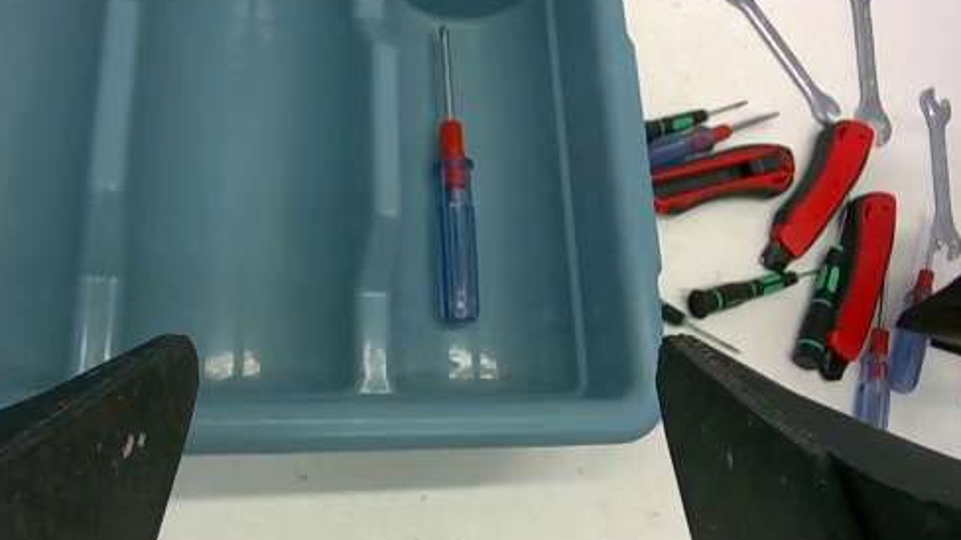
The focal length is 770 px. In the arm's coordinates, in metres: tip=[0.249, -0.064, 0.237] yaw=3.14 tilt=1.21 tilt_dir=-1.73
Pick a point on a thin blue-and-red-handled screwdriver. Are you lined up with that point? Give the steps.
Thin blue-and-red-handled screwdriver: pixel (459, 265)
Going straight down, the gripper lands at: (281, 425)
Offset right in the picture: about 0.103 m
Offset up in the picture: about 0.095 m
Picture right, in the arm's axes = (cos(yaw), sin(yaw)) = (cos(3.14), sin(3.14)) = (-1.000, 0.002)
Picture up, in the arm's axes = (-sin(yaw), cos(yaw)) = (-0.002, -1.000)
Move = offset right * picture right + offset up * picture up = 0.103 * (-1.000, 0.002) + 0.095 * (-0.002, -1.000) = (-0.103, -0.095) m
Target = tip + move = (0.249, -0.064) + (-0.103, -0.095) = (0.146, -0.159) m
Length of the move = sqrt((-0.103)^2 + (-0.095)^2) = 0.140 m
Lined up (within 0.02 m)? 0.140 >= 0.02, so no
